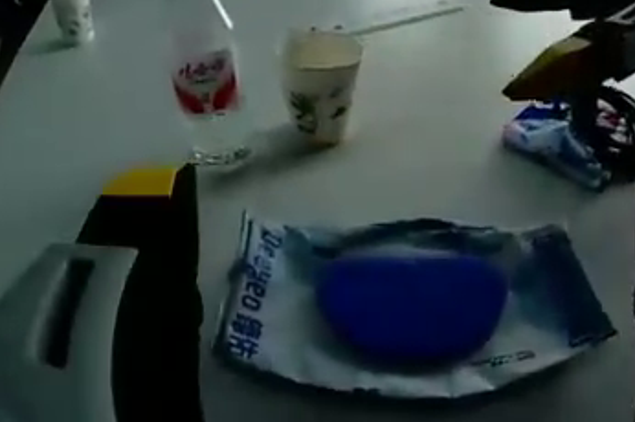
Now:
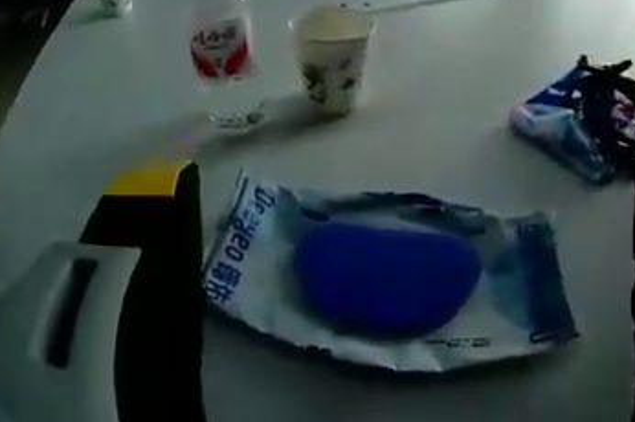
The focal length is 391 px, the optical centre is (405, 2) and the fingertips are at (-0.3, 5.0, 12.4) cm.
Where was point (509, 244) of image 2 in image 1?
[526, 257]
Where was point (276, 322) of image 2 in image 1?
[311, 369]
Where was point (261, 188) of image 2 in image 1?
[267, 229]
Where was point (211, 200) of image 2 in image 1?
[214, 244]
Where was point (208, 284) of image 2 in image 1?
[230, 339]
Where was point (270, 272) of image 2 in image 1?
[292, 317]
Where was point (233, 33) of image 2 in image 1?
[222, 65]
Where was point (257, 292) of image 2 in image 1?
[283, 340]
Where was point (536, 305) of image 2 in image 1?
[567, 312]
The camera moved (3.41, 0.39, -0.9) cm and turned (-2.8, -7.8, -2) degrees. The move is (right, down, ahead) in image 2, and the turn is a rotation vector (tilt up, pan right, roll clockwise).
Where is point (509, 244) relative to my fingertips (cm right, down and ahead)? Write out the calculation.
In image 1: (526, 257)
Lens distortion: too large to triangulate
Depth: about 20.7 cm
Right of the camera: about 6.6 cm
Down from the camera: about 15.4 cm
Offset = (right, down, depth) - fingertips = (6.6, 15.4, 20.7) - (-0.3, 5.0, 12.4) = (6.9, 10.4, 8.3) cm
Is that point where the fingertips would close? no
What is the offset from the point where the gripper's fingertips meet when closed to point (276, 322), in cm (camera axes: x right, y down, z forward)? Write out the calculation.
In image 1: (311, 369)
Lens distortion: too large to triangulate
Depth: about 14.7 cm
Right of the camera: about -6.9 cm
Down from the camera: about 17.0 cm
Offset = (right, down, depth) - fingertips = (-6.9, 17.0, 14.7) - (-0.3, 5.0, 12.4) = (-6.6, 12.0, 2.3) cm
Is that point where the fingertips would close? no
